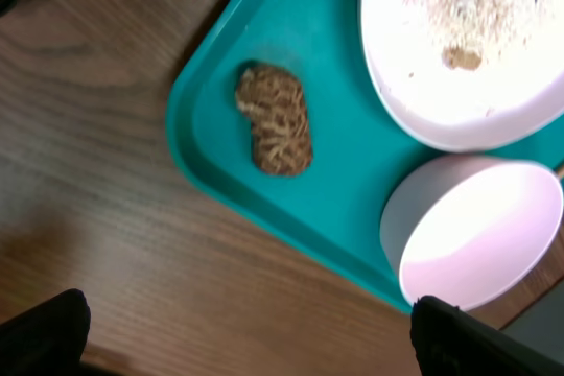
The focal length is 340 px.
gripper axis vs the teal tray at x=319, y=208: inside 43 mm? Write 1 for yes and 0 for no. 0
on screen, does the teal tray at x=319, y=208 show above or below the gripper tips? above
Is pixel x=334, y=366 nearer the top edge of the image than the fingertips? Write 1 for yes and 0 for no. 0
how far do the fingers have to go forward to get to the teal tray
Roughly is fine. 140 mm
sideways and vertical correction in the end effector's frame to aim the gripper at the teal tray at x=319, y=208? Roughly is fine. right by 48 mm, down by 46 mm
